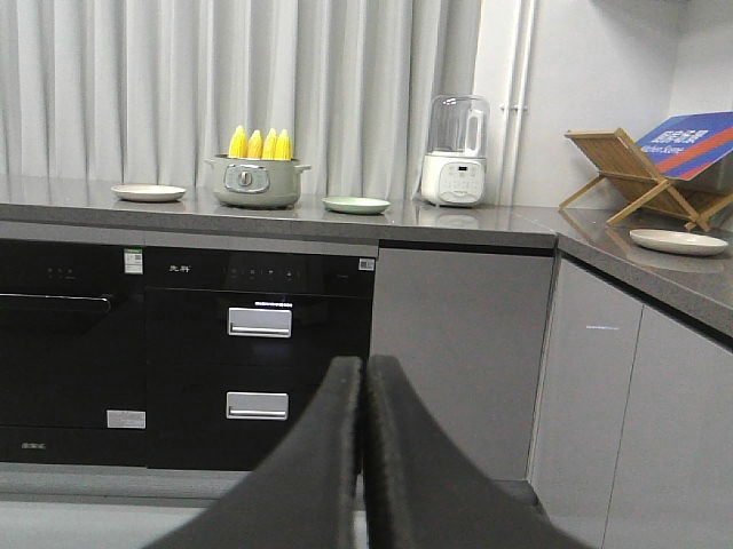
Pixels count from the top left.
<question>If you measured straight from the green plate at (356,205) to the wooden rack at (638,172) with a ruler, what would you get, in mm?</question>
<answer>About 836 millimeters apart.</answer>
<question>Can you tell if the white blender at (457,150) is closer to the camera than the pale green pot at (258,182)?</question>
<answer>no</answer>
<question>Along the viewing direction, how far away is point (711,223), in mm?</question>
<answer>It's roughly 1662 millimeters from the lens.</answer>
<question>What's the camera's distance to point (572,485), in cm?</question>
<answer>Roughly 134.7 centimeters.</answer>
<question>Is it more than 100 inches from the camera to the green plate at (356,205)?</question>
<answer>no</answer>
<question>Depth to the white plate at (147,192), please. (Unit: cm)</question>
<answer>Somewhere near 157.5 centimeters.</answer>
